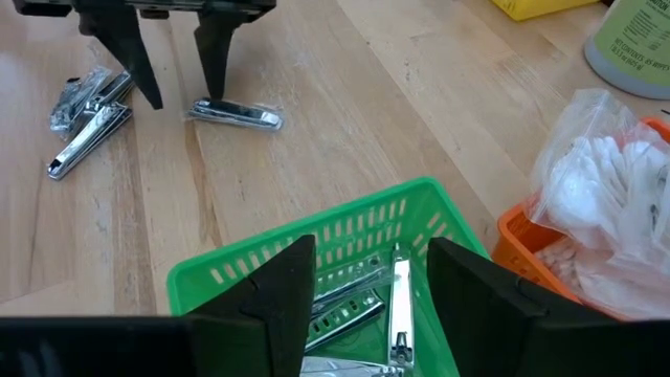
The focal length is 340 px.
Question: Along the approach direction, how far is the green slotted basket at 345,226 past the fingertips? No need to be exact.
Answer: about 7 cm

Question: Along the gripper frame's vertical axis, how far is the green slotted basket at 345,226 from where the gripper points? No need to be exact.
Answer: 3 cm down

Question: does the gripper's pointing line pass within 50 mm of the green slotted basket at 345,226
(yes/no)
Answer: yes

